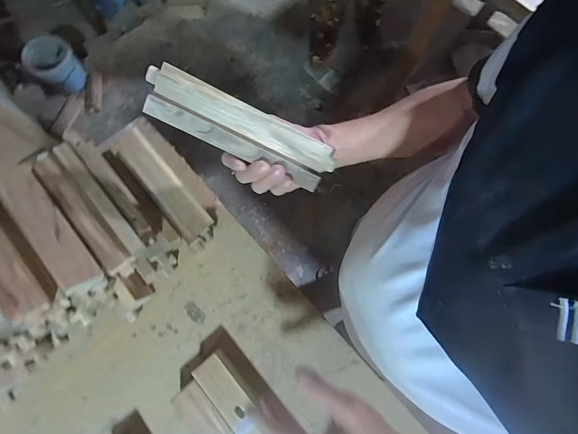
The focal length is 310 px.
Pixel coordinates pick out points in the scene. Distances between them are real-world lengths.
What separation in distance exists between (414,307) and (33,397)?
22.57 inches

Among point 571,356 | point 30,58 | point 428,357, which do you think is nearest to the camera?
point 571,356

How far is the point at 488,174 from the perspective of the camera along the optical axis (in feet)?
0.74

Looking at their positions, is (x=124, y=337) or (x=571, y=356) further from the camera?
(x=124, y=337)

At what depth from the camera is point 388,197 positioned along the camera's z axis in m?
0.40

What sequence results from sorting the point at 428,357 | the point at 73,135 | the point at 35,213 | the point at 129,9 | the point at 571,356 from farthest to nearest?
the point at 129,9, the point at 73,135, the point at 35,213, the point at 428,357, the point at 571,356

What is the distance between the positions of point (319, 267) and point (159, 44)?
55.00 inches

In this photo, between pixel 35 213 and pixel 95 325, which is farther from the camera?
pixel 95 325

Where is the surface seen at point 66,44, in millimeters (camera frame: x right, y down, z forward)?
(-1056, -817, 1452)

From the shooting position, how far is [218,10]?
1.86 metres

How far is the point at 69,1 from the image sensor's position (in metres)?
1.56

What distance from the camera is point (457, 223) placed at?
243 millimetres

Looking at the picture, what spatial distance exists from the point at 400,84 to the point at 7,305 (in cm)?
165.3

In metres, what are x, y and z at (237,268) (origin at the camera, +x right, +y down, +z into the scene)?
(-0.091, 0.091, 0.544)

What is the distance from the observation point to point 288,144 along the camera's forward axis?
14.75 inches

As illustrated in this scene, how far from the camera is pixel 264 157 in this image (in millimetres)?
362

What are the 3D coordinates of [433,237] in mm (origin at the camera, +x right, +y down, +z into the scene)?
(125, 18, 265)

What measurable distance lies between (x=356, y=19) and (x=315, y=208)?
2.810ft

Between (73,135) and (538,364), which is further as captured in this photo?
(73,135)

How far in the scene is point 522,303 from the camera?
198 mm

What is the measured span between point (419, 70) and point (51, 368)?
66.24 inches

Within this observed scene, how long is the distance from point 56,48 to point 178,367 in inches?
65.31

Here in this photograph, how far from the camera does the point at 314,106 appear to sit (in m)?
1.56
